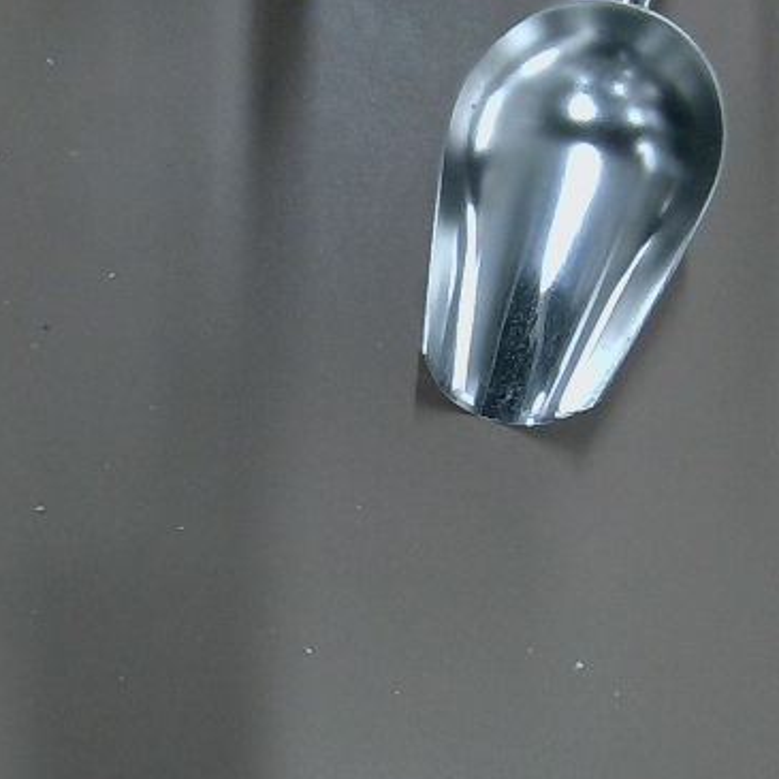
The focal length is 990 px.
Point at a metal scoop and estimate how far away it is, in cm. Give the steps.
Position in the image: (583, 152)
Endpoints: (441, 186), (694, 228)
Span in pixels = √((694 - 441)² + (228 - 186)²) = 256 px
Real span ≈ 9.2 cm
Distance = focal length · real span / span in pixels = 990 · 9.2 / 256 = 35.6 cm
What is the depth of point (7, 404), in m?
0.388
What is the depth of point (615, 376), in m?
0.380
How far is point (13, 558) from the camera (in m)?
0.384
